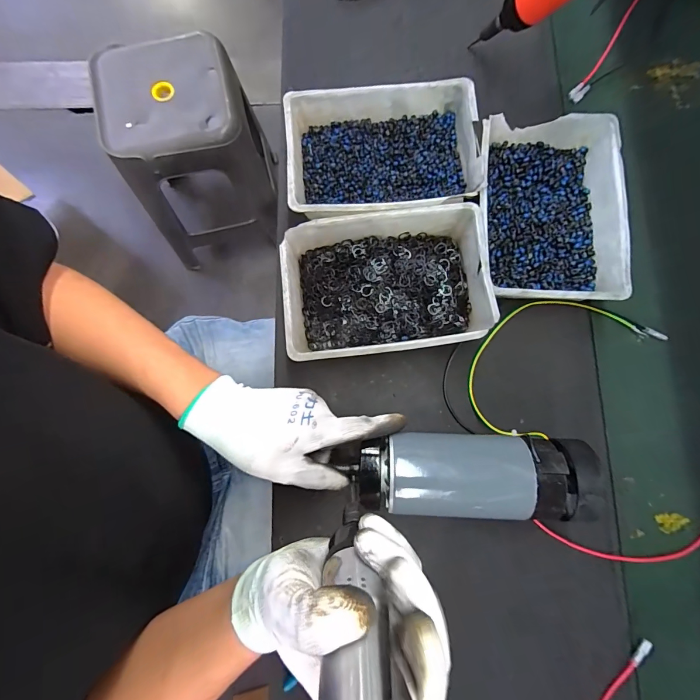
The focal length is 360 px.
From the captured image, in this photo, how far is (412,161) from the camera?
0.418 meters

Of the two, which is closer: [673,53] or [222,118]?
[673,53]

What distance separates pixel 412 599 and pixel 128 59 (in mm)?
1137

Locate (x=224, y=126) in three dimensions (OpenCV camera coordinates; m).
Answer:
(-0.272, -0.485, 0.776)

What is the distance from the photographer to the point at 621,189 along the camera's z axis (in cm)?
37.2

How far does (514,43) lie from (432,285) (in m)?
0.343

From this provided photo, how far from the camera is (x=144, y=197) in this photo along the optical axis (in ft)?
2.825

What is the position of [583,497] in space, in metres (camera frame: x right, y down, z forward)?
(0.194, 0.122, 0.296)

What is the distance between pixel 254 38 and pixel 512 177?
60.77 inches

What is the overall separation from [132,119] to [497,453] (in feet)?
3.188

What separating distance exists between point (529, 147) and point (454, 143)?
0.086 metres

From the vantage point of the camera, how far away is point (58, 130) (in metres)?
1.368

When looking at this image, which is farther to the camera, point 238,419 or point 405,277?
point 405,277

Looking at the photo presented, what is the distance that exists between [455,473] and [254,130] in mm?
1169

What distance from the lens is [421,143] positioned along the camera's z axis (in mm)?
423

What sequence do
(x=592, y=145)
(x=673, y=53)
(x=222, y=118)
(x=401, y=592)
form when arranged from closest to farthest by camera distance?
1. (x=401, y=592)
2. (x=592, y=145)
3. (x=673, y=53)
4. (x=222, y=118)

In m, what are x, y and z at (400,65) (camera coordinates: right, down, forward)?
(0.072, -0.409, 0.514)

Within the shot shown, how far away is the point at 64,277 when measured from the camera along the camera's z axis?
1.083 ft

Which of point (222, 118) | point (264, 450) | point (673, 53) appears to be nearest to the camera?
point (264, 450)

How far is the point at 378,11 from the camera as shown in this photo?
482 mm

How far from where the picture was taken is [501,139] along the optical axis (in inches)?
16.15

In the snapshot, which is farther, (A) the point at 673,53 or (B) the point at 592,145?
(A) the point at 673,53

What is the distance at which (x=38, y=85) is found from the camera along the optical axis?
4.418 ft
